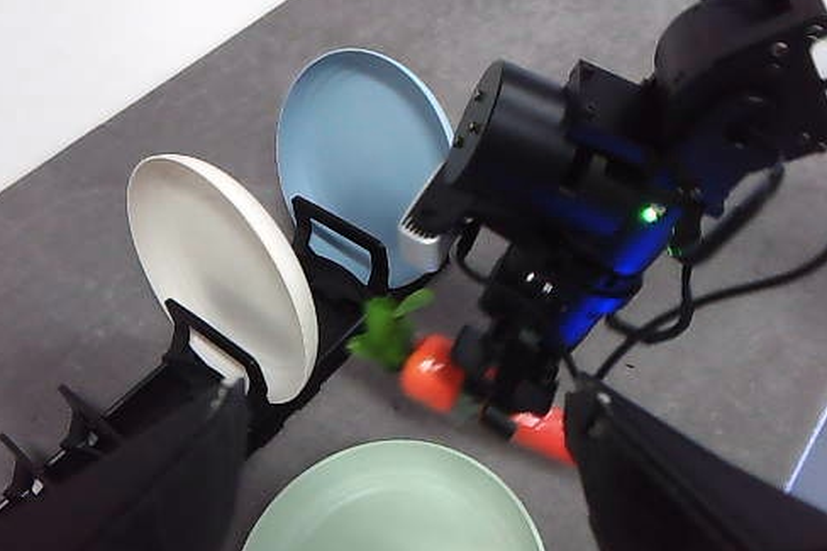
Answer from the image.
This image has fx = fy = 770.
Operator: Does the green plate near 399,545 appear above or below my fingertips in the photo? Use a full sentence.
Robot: In the photo, the green plate near 399,545 is below the fingertips.
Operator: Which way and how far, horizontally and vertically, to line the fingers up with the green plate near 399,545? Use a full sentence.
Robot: Lining the jaws up with the green plate near 399,545 requires a translation of 0.7 cm to the left and 29.9 cm down.
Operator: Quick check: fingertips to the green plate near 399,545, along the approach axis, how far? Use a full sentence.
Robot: For the fingertips to be even with the green plate near 399,545, the arm must advance 30.1 cm.
